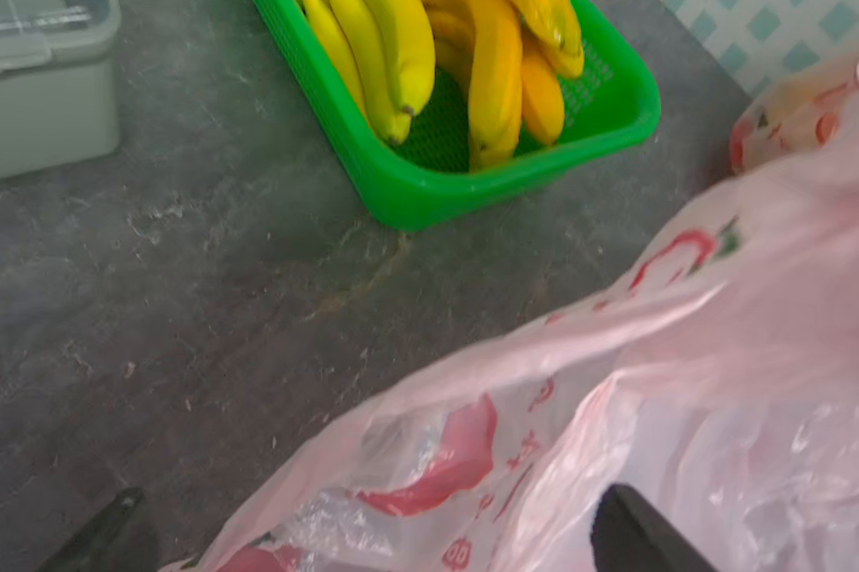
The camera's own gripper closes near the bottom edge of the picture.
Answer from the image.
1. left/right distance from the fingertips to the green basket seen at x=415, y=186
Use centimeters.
2.4 right
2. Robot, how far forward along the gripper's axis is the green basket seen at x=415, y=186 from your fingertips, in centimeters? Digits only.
22.2
